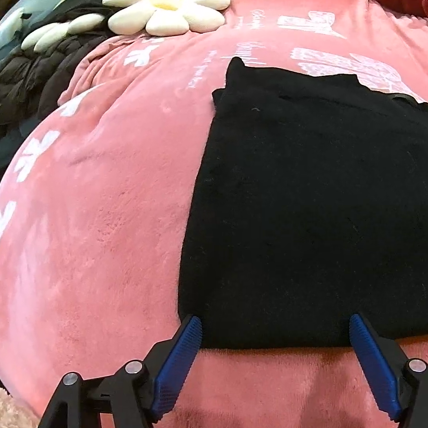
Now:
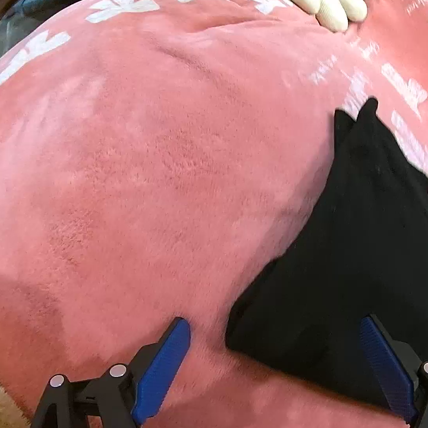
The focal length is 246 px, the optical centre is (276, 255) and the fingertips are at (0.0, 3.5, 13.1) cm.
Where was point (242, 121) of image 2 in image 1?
[137, 168]
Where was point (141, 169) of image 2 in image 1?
[87, 254]
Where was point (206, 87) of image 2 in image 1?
[106, 165]
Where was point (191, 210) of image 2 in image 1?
[125, 258]
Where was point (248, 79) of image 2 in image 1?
[134, 132]
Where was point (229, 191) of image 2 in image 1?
[144, 226]
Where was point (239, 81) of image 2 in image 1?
[127, 140]
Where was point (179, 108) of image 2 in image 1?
[94, 195]
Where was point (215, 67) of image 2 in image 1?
[107, 146]
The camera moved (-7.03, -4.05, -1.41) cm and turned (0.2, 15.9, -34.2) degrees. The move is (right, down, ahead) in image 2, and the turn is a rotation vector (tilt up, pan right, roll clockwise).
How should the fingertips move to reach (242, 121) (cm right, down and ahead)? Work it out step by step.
Match in image 1: (137, 168)
Lens distortion: too large to triangulate
Depth: about 15.5 cm
Right of the camera: about -2.4 cm
Down from the camera: about -9.5 cm
From the fingertips = (right, down, depth) - fingertips = (-2.4, -9.5, 15.5) - (0.0, 3.5, 13.1) = (-2.4, -13.0, 2.4) cm
Is that point where the fingertips would close? no
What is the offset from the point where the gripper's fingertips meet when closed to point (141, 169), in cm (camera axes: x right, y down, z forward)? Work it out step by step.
Match in image 1: (87, 254)
Lens distortion: too large to triangulate
Depth: about 11.2 cm
Right of the camera: about -7.3 cm
Down from the camera: about -4.7 cm
From the fingertips = (right, down, depth) - fingertips = (-7.3, -4.7, 11.2) - (0.0, 3.5, 13.1) = (-7.3, -8.2, -1.9) cm
Is that point where the fingertips would close? no
